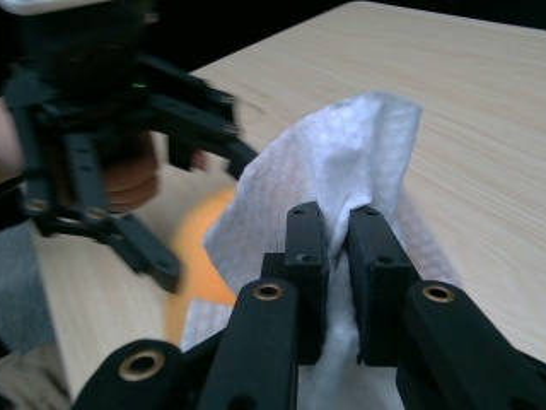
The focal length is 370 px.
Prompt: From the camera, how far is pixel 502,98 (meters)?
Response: 0.352

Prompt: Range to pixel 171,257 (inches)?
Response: 6.1

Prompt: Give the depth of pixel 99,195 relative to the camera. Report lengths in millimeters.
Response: 166

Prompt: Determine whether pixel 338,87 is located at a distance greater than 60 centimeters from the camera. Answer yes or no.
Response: No

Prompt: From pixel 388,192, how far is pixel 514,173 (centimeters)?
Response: 22.9

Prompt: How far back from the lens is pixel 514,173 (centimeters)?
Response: 27.8

